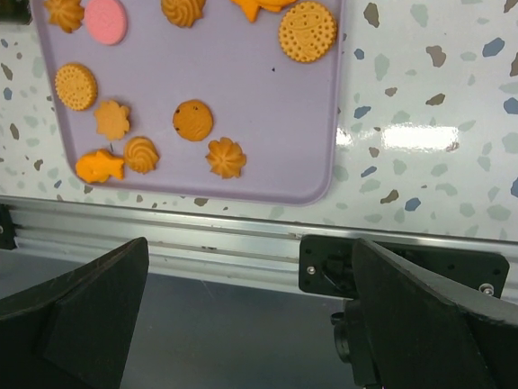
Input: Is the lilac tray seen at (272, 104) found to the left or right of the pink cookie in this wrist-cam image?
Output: Right.
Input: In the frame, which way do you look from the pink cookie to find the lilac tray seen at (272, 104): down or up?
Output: Down.
